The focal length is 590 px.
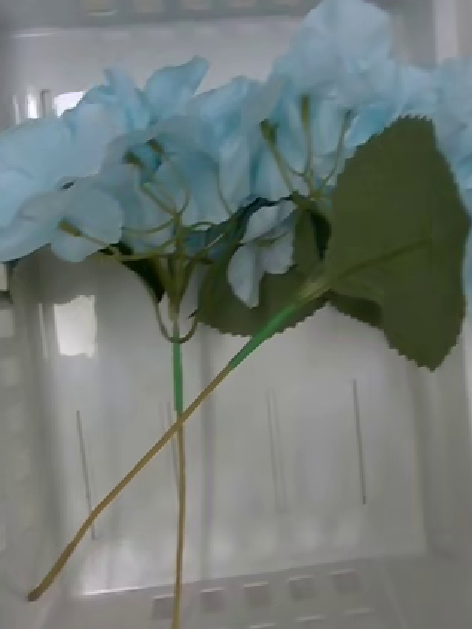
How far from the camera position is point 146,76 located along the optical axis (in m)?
0.33

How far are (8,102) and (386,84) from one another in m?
0.20

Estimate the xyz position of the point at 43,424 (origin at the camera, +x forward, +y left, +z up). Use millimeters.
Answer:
(327, 107, -61)

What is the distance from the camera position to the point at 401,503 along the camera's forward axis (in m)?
0.34

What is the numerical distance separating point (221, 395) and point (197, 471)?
0.150 ft

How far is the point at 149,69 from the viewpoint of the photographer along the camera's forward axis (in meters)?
0.33

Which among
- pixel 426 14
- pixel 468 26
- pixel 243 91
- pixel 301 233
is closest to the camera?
pixel 243 91

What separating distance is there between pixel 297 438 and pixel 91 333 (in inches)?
5.17

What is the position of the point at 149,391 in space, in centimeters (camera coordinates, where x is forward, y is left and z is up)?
(33.1, 4.9, -4.4)

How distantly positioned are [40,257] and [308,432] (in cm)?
18.1

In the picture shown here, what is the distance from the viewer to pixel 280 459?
1.096 feet

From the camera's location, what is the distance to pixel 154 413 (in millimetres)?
331

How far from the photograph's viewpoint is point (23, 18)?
0.32 meters

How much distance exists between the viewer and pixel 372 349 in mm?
337

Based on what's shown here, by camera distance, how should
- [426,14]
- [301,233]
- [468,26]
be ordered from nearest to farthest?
1. [301,233]
2. [426,14]
3. [468,26]

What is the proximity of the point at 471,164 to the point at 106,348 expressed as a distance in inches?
8.25

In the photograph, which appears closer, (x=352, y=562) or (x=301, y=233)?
(x=301, y=233)

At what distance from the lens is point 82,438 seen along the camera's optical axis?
329mm

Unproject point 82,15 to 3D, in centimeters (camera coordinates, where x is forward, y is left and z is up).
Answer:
(32.0, 8.1, 15.9)

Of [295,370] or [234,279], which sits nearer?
[234,279]

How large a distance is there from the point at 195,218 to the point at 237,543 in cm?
18.9

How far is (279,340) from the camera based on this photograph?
0.34 meters

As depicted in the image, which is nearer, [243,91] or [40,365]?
[243,91]
